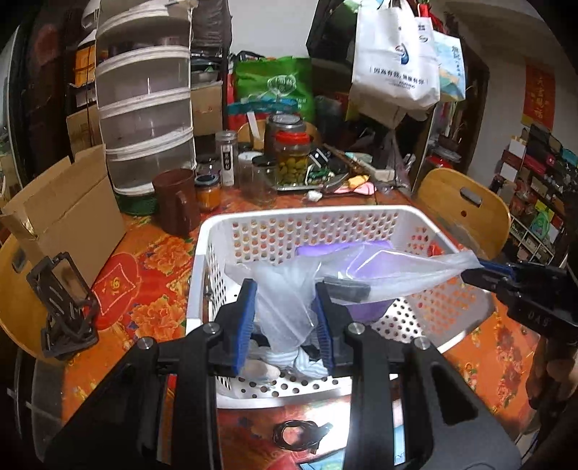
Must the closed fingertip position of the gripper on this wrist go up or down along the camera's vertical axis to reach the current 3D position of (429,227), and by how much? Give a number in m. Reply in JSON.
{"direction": "up", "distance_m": 0.036}

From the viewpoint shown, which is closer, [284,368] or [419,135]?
[284,368]

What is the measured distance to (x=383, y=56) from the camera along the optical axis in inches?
19.25

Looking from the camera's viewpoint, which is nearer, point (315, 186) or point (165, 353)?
point (165, 353)

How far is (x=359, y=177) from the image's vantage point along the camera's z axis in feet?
1.92

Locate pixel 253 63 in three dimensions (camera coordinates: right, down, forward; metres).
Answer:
(-0.134, -0.752, 0.804)

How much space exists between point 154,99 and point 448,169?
2.981ft

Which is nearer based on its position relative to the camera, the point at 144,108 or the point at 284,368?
the point at 284,368

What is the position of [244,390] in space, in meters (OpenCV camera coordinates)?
(-0.043, 0.179, 0.196)

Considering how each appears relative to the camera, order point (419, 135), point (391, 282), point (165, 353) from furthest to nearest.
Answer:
point (419, 135) > point (391, 282) > point (165, 353)

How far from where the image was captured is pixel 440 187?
0.66 metres

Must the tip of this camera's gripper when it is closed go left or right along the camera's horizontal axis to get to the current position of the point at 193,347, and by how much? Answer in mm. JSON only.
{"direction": "left", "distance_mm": 30}

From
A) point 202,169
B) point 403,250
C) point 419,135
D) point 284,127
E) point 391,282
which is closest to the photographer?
point 391,282

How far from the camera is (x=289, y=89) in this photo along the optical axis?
33.98 inches

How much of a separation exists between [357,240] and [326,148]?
1.443 feet

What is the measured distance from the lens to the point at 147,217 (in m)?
0.45

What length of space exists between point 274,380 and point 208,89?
2.954 ft

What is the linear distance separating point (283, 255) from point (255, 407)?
218mm

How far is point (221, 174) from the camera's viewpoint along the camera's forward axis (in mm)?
536

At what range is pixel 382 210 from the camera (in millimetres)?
292

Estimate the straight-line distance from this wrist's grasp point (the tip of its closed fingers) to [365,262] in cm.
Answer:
6.8

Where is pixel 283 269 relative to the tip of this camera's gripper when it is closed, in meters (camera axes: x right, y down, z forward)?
(0.000, -0.006, 0.024)

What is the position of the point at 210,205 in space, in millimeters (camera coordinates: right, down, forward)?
(-158, -50, 463)

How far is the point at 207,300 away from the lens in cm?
18.5

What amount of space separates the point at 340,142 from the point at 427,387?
115.9 centimetres

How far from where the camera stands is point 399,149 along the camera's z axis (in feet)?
2.72

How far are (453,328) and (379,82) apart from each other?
2.247 ft
